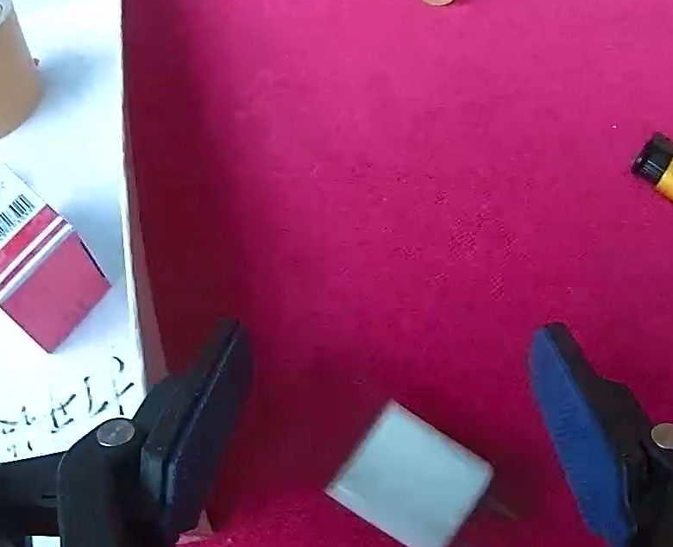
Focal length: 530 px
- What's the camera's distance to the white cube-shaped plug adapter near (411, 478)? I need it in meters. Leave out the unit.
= 0.115
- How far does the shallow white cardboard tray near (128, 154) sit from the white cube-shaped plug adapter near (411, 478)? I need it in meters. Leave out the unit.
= 0.118
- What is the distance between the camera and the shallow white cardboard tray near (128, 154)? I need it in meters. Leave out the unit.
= 0.149
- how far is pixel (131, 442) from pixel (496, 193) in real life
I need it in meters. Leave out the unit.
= 0.145
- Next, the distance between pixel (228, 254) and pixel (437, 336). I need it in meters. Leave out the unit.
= 0.071
